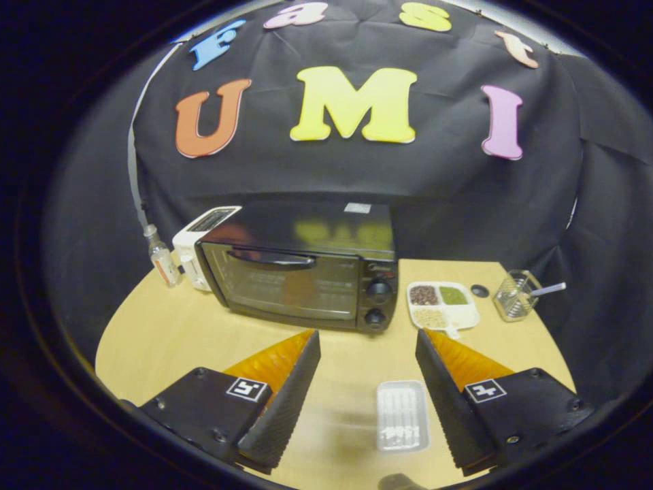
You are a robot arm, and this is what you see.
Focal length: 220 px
distance from camera to pixel [340, 183] (mm):
612
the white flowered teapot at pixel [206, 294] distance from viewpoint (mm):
not visible
pixel [402, 215] depth value (mm):
623
dark handle position in the image:
[269, 258]
